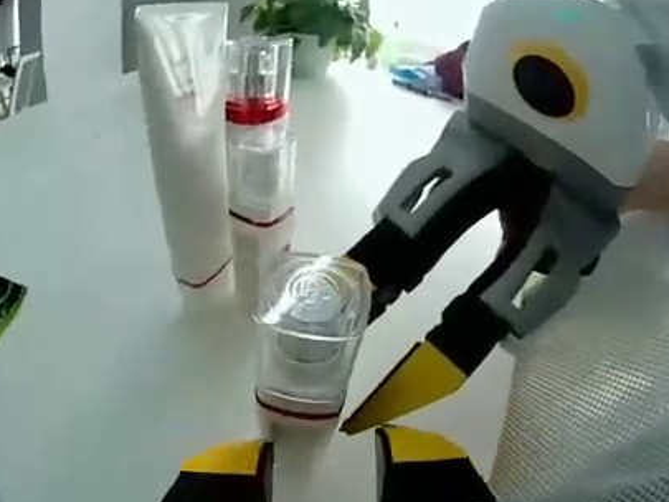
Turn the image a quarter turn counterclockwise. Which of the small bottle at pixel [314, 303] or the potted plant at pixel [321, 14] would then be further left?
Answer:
the potted plant
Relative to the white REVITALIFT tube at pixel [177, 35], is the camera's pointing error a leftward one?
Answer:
no
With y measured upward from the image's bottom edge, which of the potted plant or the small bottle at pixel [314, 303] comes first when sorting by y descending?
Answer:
the potted plant
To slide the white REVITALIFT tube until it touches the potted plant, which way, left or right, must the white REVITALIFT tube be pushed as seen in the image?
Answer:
right
